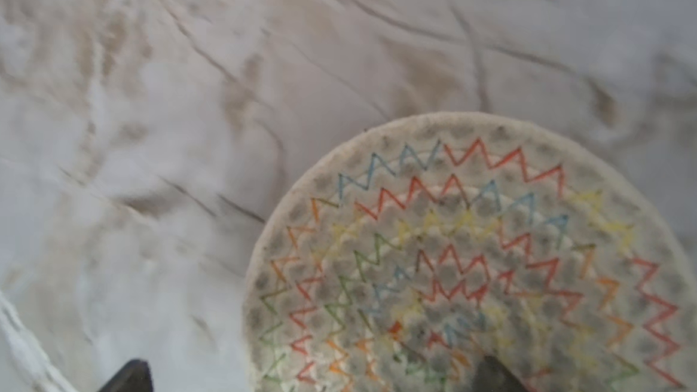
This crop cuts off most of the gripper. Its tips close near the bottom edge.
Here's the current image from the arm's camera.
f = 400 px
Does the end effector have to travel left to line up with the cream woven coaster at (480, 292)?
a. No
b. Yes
a.
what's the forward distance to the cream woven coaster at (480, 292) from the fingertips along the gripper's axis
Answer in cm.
1.1 cm
